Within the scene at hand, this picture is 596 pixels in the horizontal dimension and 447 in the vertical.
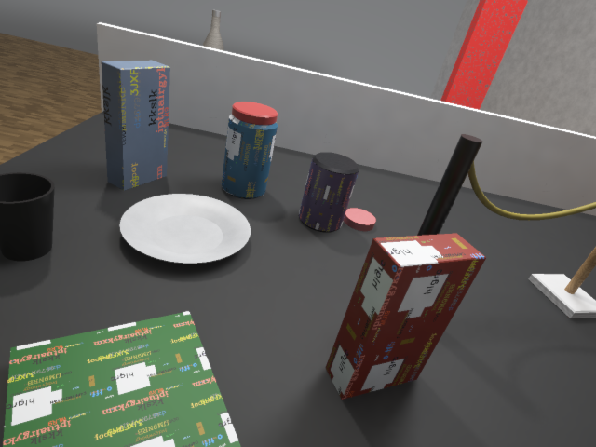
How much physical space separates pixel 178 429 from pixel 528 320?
47.1cm

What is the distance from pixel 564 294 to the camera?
574 millimetres

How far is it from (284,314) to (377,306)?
0.162 m

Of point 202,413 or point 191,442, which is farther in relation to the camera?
point 202,413

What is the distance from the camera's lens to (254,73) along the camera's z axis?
819 millimetres

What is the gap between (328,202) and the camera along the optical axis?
0.580 meters

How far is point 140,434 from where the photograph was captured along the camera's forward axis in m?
0.281

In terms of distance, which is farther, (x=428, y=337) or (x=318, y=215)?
(x=318, y=215)

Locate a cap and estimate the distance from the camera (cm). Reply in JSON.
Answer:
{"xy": [359, 219], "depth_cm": 64.7}

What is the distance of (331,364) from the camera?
0.374 m

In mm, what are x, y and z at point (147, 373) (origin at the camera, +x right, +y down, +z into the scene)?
(-127, 127, 323)

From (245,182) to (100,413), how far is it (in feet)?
1.331

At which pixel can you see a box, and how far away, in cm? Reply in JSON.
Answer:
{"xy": [400, 310], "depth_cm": 31.2}

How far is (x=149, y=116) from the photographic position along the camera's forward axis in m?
0.576

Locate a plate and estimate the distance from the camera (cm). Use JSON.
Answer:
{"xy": [184, 228], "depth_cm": 53.6}

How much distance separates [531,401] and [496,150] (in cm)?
62.7

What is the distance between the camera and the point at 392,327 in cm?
32.2

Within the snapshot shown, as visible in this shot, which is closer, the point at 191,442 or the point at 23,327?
the point at 191,442

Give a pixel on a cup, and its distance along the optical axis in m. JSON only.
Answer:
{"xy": [27, 216], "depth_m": 0.396}

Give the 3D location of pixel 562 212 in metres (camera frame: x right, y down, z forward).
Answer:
(0.333, -0.014, 0.482)

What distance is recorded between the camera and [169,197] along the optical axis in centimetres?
57.0
